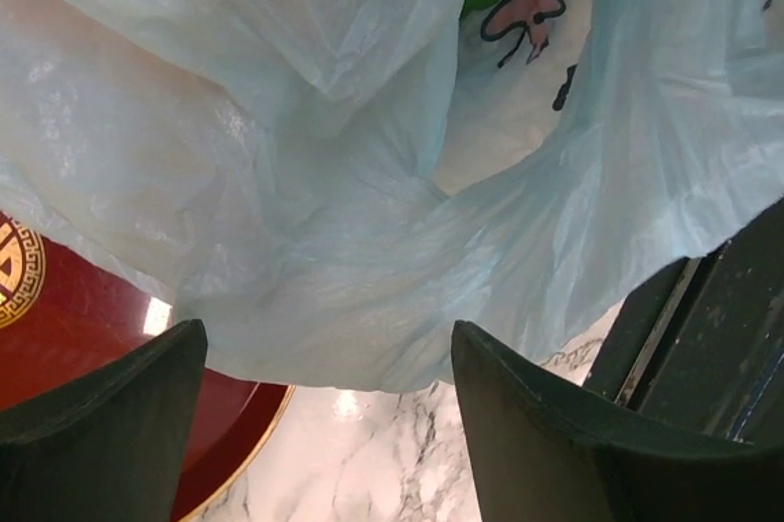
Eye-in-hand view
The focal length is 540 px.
Would you need to add to the bag @ (x=230, y=114)'s x-coordinate to reach the centre's x?
Answer:
Yes
With x increasing rightward, is the step dx from the image centre to the bag @ (x=230, y=114) positive?
Answer:
No
